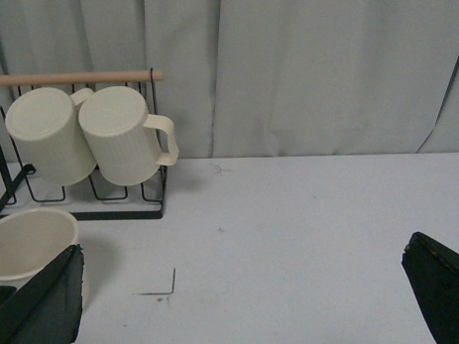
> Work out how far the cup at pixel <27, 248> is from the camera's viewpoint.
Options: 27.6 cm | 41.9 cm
41.9 cm
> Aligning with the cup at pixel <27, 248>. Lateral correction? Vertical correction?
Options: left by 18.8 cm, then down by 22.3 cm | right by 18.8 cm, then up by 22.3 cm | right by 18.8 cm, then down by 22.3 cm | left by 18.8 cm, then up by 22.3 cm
left by 18.8 cm, then down by 22.3 cm
